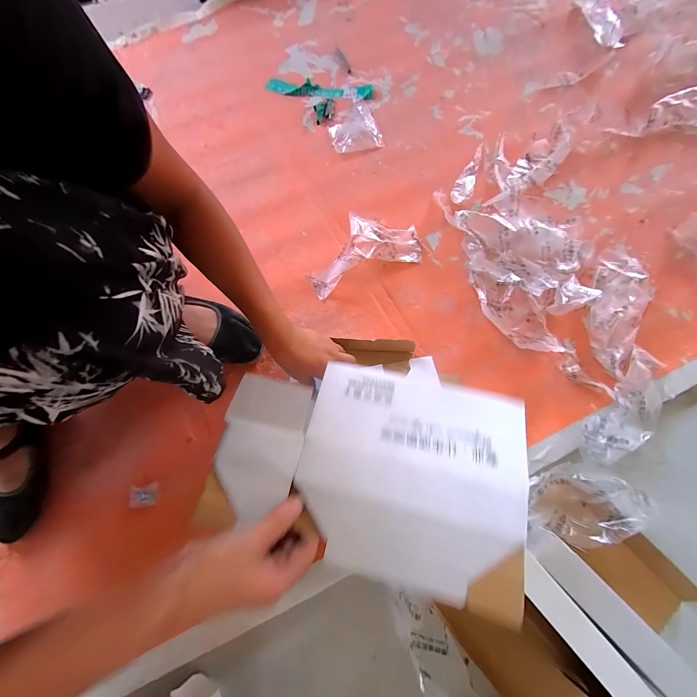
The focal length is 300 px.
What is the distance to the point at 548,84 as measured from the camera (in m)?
0.711

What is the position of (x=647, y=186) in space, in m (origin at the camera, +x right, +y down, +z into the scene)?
(0.619, -0.335, 0.623)

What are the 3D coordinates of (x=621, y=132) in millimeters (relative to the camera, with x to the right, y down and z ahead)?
(594, -470, 654)

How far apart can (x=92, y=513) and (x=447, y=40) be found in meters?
1.302

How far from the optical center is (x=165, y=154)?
12.11 inches

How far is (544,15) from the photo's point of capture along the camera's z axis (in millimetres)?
759

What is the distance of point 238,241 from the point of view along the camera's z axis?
375 mm

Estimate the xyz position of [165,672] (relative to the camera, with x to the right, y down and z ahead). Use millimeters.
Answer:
(-250, 443, 411)

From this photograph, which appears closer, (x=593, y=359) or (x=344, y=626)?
(x=344, y=626)

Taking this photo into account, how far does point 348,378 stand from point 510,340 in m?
0.346

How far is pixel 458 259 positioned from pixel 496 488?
0.431 meters

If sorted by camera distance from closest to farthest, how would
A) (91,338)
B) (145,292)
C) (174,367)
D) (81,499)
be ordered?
(91,338)
(145,292)
(174,367)
(81,499)

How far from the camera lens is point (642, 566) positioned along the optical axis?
16.90 inches

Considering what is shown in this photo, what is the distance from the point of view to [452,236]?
1.958ft

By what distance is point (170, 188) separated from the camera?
0.330 metres

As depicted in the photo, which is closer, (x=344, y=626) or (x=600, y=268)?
(x=344, y=626)

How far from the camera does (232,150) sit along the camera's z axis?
2.184 feet

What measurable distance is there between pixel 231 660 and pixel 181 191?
603 millimetres

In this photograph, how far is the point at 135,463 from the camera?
19.69 inches

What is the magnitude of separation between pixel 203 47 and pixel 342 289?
793 mm

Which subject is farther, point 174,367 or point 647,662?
point 647,662

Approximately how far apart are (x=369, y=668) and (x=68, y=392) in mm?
526

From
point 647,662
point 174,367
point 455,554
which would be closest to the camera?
point 174,367
